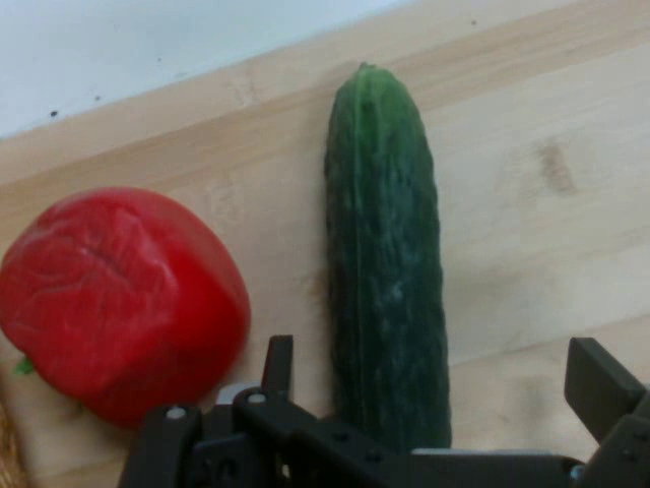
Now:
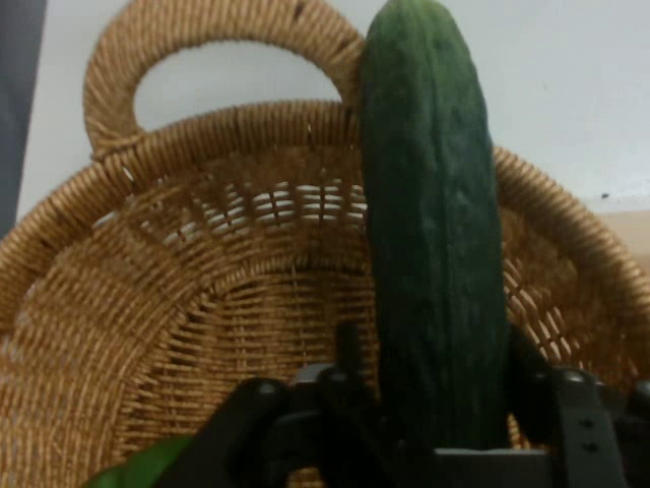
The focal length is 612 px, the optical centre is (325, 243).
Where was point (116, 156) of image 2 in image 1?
out of view
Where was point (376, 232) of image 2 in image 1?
moved
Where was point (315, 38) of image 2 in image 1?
out of view
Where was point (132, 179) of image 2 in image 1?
out of view
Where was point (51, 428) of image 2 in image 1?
out of view
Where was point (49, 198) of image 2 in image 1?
out of view
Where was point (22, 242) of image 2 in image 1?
out of view
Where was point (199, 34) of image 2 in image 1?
out of view
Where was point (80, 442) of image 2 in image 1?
out of view
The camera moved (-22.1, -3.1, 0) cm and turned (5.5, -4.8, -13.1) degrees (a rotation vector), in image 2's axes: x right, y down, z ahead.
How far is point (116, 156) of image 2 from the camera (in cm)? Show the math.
Same point in image 1: out of view, so can't triangulate
Depth ≈ 22.2 cm
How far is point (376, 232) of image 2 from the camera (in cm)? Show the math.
Same point in image 1: it moved, so can't triangulate
Depth ≈ 15.4 cm
